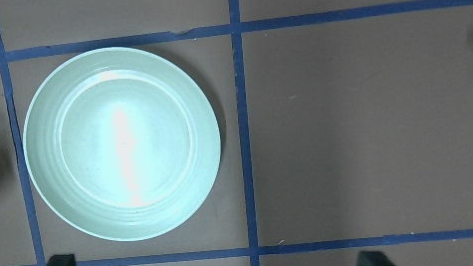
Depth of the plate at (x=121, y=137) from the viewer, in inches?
Looks like 18.9 inches.

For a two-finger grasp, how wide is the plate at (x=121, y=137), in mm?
Roughly 197 millimetres.

